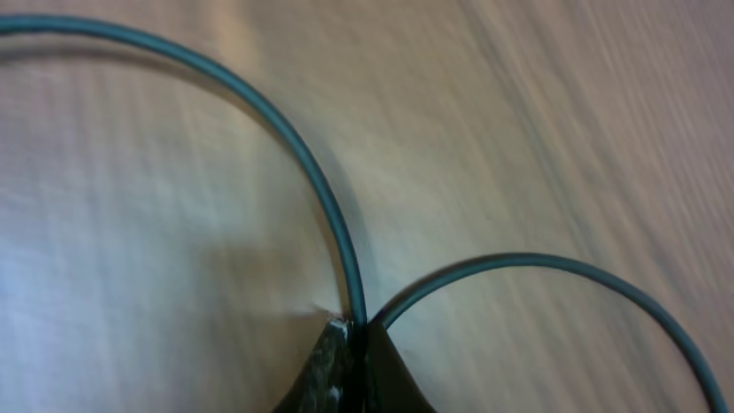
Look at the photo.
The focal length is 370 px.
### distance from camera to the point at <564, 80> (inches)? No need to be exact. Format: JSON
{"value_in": 5}

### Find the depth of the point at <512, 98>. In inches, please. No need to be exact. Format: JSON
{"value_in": 5}

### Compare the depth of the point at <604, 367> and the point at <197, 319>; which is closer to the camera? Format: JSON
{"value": "point at <197, 319>"}

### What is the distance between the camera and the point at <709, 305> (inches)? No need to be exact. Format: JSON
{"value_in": 5}

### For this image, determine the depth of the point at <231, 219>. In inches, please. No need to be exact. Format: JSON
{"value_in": 4}

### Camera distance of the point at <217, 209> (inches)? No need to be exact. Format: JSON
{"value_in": 4}

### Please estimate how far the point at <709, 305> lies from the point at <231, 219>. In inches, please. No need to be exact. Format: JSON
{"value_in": 7}

